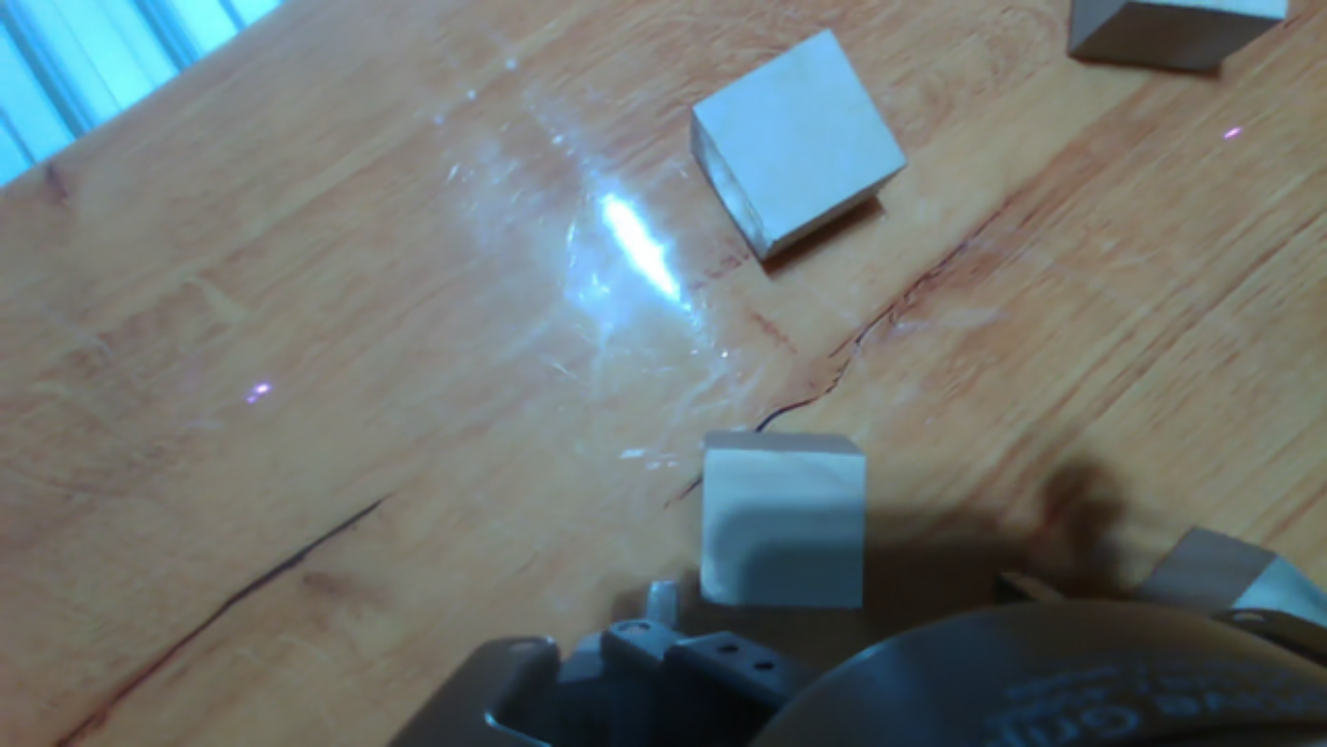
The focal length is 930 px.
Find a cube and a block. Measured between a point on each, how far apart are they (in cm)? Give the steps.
Cube: pixel (1182, 34), depth ≈ 31.0 cm
Block: pixel (795, 146), depth ≈ 28.6 cm
Difference across the image ≈ 13.7 cm
Depth difference = 31.0 − 28.6 = 2.4 cm
Distance = √(difference across the image² + depth difference²) = √(13.7² + 2.4²) = 13.9 cm
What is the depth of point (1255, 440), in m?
0.336
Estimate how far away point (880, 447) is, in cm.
33.7
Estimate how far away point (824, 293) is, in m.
0.337
